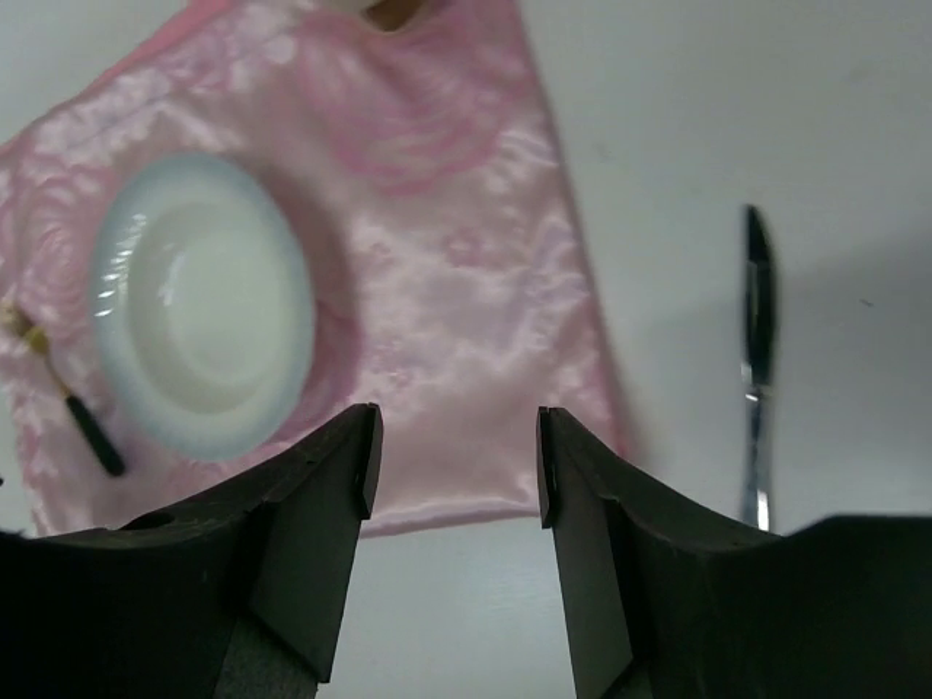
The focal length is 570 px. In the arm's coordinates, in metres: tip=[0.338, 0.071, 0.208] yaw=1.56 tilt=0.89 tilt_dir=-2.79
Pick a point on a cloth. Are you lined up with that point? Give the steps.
Cloth: pixel (402, 149)
Spot straight below the gripper: (603, 363)
Offset right in the picture: about -0.123 m
Offset up in the picture: about 0.128 m
Picture right, in the arm's axes = (cos(yaw), sin(yaw)) = (cos(1.56), sin(1.56)) = (0.011, 1.000)
Picture up, in the arm's axes = (-sin(yaw), cos(yaw)) = (-1.000, 0.011)
Move = offset right * picture right + offset up * picture up = -0.123 * (0.011, 1.000) + 0.128 * (-1.000, 0.011) = (-0.129, -0.122) m
Target = tip + move = (0.338, 0.071) + (-0.129, -0.122) = (0.209, -0.051) m
Length of the move = sqrt((-0.129)^2 + (-0.122)^2) = 0.178 m
Lined up (within 0.02 m)? 0.178 >= 0.02, so no
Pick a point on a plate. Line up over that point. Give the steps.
Plate: pixel (201, 302)
Spot straight below the gripper: (603, 363)
Offset right in the picture: about -0.298 m
Offset up in the picture: about 0.036 m
Picture right, in the arm's axes = (cos(yaw), sin(yaw)) = (cos(1.56), sin(1.56)) = (0.011, 1.000)
Picture up, in the arm's axes = (-sin(yaw), cos(yaw)) = (-1.000, 0.011)
Move = offset right * picture right + offset up * picture up = -0.298 * (0.011, 1.000) + 0.036 * (-1.000, 0.011) = (-0.039, -0.298) m
Target = tip + move = (0.338, 0.071) + (-0.039, -0.298) = (0.299, -0.227) m
Length of the move = sqrt((-0.039)^2 + (-0.298)^2) = 0.301 m
Lined up to begin with (within 0.02 m)? 0.301 >= 0.02, so no
